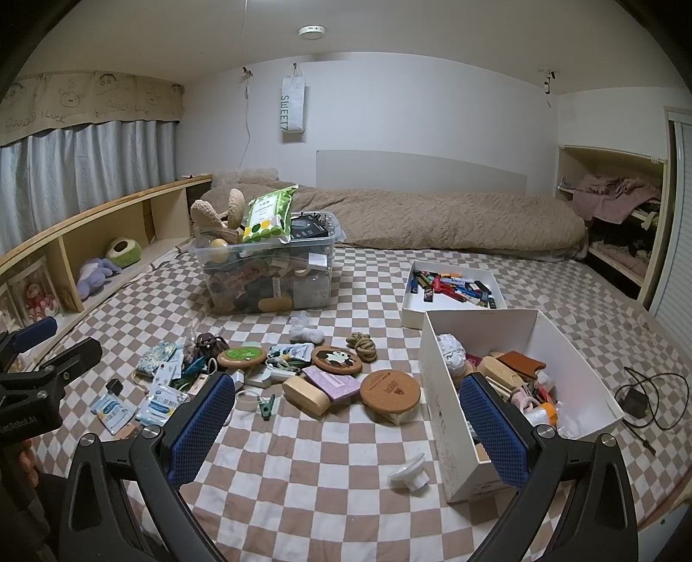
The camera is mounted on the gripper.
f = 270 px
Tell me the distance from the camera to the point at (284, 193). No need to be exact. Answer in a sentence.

Measured from the camera, the point at (284, 193) is 0.60 meters away.

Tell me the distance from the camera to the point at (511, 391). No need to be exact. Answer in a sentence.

Measured from the camera, the point at (511, 391) is 0.37 meters away.

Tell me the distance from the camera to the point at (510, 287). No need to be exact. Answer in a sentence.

Measured from the camera, the point at (510, 287) is 0.79 meters away.

